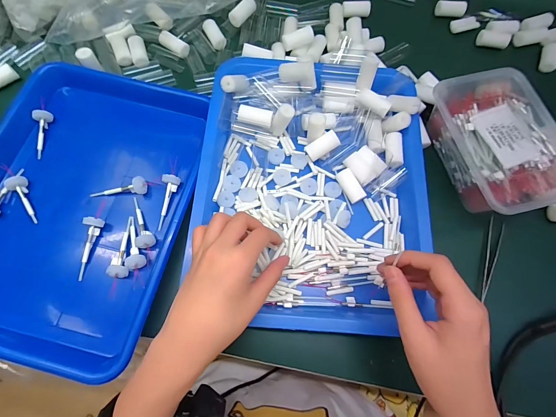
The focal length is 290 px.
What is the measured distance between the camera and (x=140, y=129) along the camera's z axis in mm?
462

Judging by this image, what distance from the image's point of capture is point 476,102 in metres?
0.340

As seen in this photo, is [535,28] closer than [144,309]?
No

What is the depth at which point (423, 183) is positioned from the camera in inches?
13.24

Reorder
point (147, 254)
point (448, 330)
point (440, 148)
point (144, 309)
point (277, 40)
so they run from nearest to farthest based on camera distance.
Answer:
point (448, 330)
point (144, 309)
point (147, 254)
point (440, 148)
point (277, 40)

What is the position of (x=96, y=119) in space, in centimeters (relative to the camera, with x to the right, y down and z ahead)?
(-26.3, -13.0, 42.4)

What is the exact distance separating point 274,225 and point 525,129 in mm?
305

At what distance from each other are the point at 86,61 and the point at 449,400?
0.523 metres

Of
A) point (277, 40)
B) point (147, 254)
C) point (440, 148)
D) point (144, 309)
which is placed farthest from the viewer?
point (277, 40)

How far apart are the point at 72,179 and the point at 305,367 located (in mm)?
375

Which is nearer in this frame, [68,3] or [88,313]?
[88,313]

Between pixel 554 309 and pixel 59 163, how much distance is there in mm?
621

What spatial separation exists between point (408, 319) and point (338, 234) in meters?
0.125

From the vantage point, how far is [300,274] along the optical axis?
323 mm

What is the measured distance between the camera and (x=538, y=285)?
348 mm

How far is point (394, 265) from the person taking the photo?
0.817 ft

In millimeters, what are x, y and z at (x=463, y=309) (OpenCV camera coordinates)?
(132, 72, 208)

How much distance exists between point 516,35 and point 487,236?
12.89 inches

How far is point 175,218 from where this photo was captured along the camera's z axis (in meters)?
0.319

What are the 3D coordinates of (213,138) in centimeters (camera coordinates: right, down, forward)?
(-7.7, -8.4, 35.0)

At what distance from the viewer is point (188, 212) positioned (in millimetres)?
320

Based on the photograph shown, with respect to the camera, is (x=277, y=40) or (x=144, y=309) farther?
(x=277, y=40)

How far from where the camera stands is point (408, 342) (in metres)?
0.229
